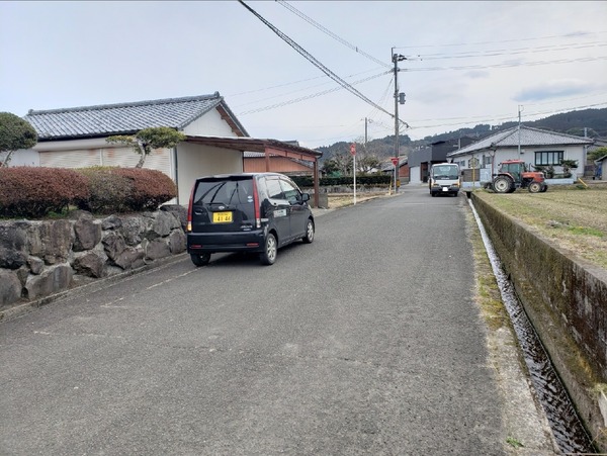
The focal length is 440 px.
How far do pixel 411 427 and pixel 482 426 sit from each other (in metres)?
0.44

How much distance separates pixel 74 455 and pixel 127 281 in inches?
196

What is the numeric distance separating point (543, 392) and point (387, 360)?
117cm

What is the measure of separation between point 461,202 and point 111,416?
21907mm

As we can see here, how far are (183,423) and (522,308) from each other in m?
4.28

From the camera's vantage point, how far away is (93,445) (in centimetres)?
268

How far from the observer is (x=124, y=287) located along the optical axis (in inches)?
269

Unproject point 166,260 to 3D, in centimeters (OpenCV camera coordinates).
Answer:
(-275, 65, 884)

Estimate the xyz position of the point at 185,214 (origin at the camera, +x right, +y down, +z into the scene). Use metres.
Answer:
(-2.62, -0.29, 9.78)

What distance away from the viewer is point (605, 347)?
2768 mm

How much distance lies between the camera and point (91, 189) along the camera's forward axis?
24.2 ft

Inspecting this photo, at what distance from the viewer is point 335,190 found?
38219mm

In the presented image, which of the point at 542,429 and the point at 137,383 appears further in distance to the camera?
the point at 137,383

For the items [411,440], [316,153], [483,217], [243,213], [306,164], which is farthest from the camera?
[306,164]

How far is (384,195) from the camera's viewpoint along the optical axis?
32781 mm

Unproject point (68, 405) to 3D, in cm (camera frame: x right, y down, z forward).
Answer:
(-170, 129, 319)

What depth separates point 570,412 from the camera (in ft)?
9.91

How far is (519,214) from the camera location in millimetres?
9484

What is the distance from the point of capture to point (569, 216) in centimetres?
955

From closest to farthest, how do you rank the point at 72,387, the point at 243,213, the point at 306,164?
the point at 72,387 < the point at 243,213 < the point at 306,164

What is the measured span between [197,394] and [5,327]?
3.25 metres

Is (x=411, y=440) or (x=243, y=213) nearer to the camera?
(x=411, y=440)

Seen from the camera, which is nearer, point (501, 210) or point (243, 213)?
point (243, 213)
